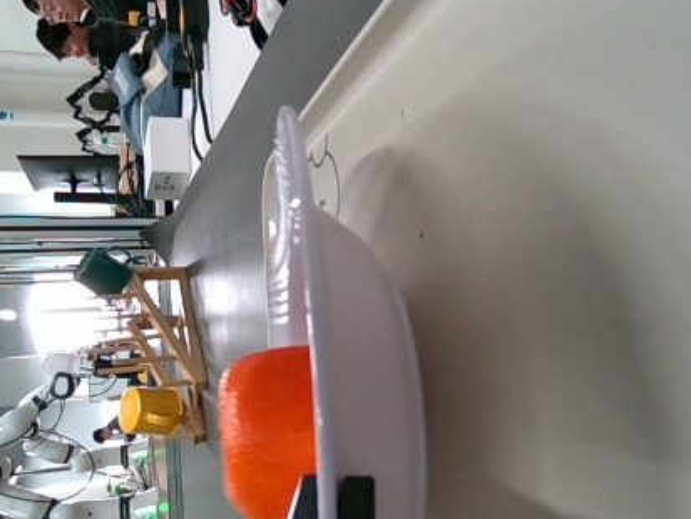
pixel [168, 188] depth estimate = 114 cm
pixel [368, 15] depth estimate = 28 cm
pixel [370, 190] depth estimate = 27 cm
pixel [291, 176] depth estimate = 19 cm
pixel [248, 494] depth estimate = 23 cm
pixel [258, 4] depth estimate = 48 cm
